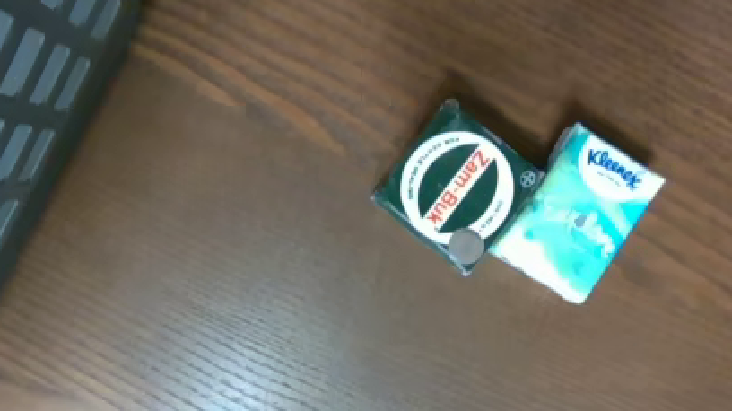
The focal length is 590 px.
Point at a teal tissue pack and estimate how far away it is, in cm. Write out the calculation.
Pixel: (562, 241)
Endpoints: (536, 279), (619, 149)
Span in pixels = √((619 - 536)² + (279 - 149)²) = 154 px
True span ≈ 7.4 cm
Depth = focal length × true span / span in pixels = 590 × 7.4 / 154 = 28.4 cm
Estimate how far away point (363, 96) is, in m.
0.308
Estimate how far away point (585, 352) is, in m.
0.314
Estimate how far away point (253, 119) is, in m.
0.309
